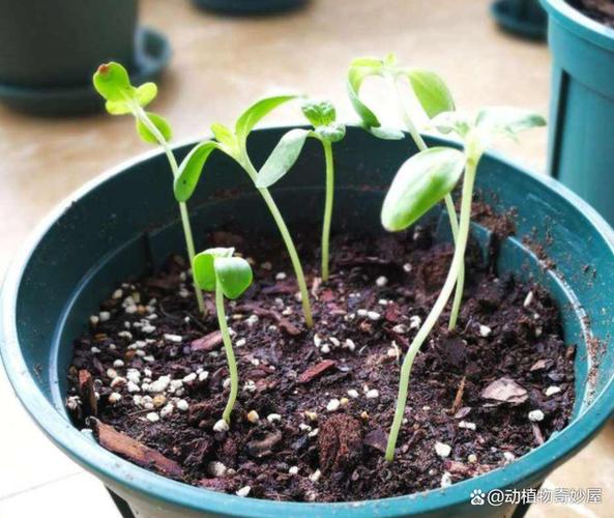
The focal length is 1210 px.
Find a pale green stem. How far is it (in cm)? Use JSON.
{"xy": [437, 305], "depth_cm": 34.8}
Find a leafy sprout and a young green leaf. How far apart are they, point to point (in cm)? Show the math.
Leafy sprout: pixel (429, 191), depth ≈ 32.4 cm
Young green leaf: pixel (420, 185), depth ≈ 32.5 cm
Gap across the image ≈ 0.3 cm
Depth gap = 32.5 - 32.4 = 0.1 cm
Straight-line distance = √(gap across the image² + depth gap²) = √(0.3² + 0.1²) = 0.3 cm
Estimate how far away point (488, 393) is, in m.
0.402
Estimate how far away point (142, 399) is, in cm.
40.3
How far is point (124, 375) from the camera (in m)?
0.415
